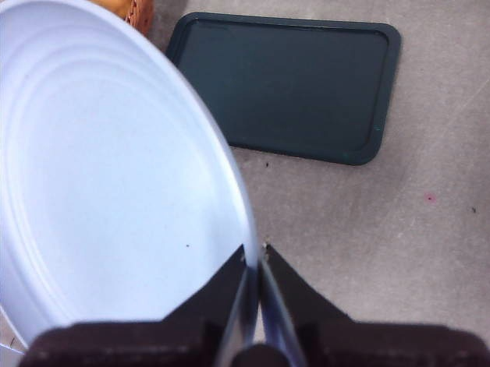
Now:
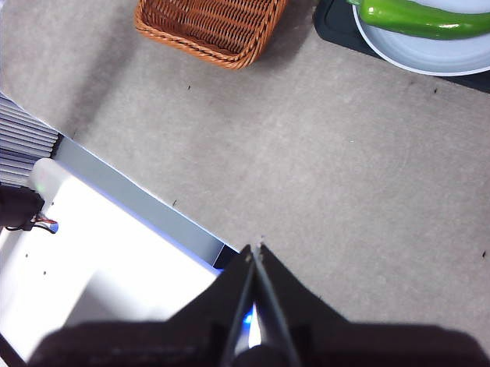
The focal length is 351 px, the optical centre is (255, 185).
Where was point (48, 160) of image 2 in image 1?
out of view
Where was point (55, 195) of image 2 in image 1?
out of view
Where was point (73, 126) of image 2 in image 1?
out of view
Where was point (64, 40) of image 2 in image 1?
out of view
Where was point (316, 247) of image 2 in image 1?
hidden
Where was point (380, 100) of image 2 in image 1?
hidden
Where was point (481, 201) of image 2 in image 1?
[330, 261]
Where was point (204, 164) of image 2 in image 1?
hidden
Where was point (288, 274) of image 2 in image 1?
on the gripper
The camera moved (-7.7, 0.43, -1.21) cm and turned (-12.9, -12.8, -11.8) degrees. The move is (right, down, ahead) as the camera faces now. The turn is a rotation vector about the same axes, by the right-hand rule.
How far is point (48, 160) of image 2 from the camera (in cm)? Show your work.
Same point in image 1: out of view, so can't triangulate
Estimated depth: about 59.5 cm
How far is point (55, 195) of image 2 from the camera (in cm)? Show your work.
Same point in image 1: out of view, so can't triangulate
Estimated depth: about 56.3 cm
